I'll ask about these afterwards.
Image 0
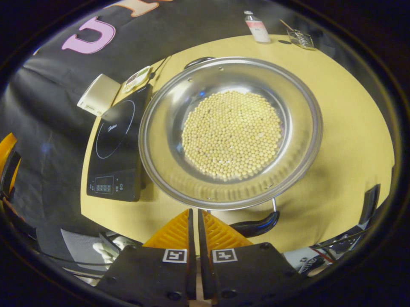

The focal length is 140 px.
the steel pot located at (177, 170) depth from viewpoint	22 centimetres.
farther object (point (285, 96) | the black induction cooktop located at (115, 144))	The black induction cooktop located at (115, 144).
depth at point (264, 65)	17 centimetres.
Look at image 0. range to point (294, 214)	16 centimetres.
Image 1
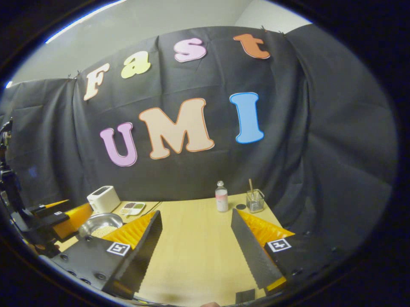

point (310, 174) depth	64 centimetres.
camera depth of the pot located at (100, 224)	46 centimetres.
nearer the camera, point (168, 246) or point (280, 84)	Point (168, 246).
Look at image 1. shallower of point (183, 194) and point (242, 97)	Point (242, 97).
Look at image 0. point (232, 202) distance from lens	15 centimetres.
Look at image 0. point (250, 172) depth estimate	20 centimetres.
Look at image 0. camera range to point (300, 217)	15 centimetres.
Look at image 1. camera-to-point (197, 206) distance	74 centimetres.
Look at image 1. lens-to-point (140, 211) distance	70 centimetres.
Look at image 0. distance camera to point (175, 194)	18 centimetres.
